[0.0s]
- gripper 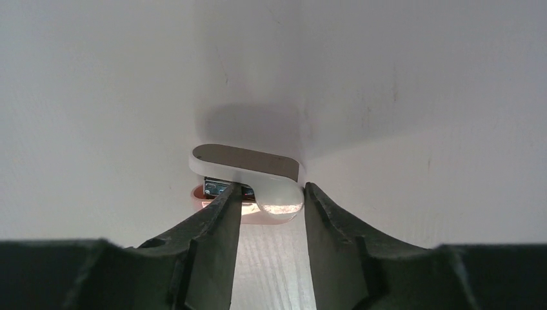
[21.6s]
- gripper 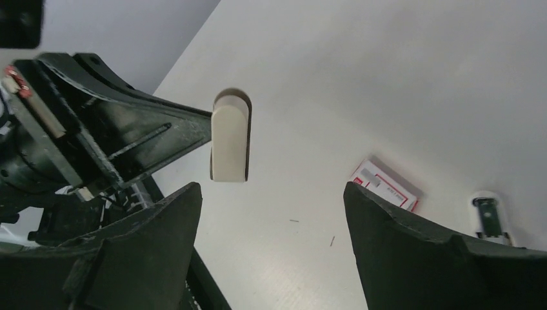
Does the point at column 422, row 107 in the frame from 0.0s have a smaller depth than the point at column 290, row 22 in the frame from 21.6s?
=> yep
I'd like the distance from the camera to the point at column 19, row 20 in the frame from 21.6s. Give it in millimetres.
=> 184 millimetres
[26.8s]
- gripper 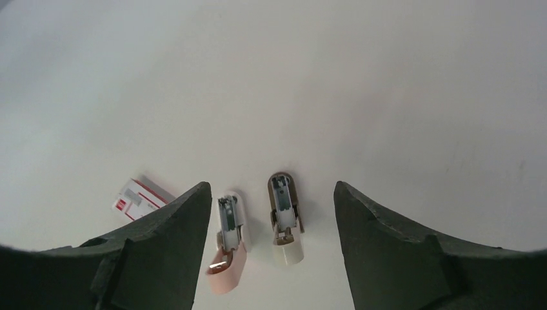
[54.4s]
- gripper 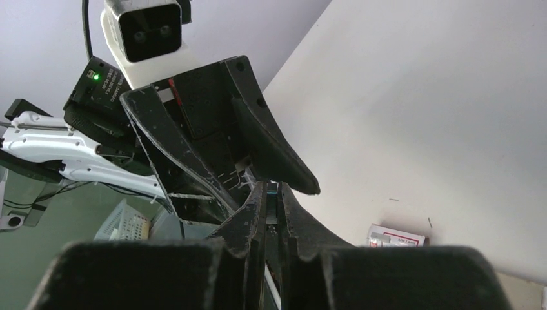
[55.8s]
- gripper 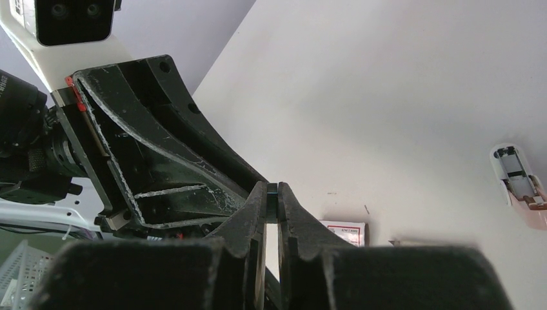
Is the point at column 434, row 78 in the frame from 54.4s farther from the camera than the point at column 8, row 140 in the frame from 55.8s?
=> yep
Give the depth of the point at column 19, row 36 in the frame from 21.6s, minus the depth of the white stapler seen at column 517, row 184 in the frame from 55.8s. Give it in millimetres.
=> -68 millimetres
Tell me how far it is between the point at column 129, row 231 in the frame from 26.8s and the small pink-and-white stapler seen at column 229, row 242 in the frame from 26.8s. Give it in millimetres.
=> 177 millimetres
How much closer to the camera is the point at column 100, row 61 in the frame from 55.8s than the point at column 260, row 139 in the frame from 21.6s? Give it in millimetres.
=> 254 millimetres
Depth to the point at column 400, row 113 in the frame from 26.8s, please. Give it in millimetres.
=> 300 millimetres
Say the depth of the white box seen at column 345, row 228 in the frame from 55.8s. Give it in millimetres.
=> 336 millimetres
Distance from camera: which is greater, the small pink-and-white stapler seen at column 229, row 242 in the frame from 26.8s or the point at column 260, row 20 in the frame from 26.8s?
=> the point at column 260, row 20 in the frame from 26.8s
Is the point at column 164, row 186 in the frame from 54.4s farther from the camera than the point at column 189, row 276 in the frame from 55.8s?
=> yep
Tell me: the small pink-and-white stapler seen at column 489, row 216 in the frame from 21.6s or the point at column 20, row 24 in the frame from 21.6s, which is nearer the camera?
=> the point at column 20, row 24 in the frame from 21.6s
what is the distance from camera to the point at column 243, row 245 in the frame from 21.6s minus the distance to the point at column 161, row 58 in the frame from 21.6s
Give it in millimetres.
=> -282 millimetres
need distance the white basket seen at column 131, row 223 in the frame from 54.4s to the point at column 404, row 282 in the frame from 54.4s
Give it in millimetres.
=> 961 millimetres
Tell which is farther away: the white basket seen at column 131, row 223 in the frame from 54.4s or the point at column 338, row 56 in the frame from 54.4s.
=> the white basket seen at column 131, row 223 in the frame from 54.4s
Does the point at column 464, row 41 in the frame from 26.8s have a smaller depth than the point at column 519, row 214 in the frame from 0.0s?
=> nope
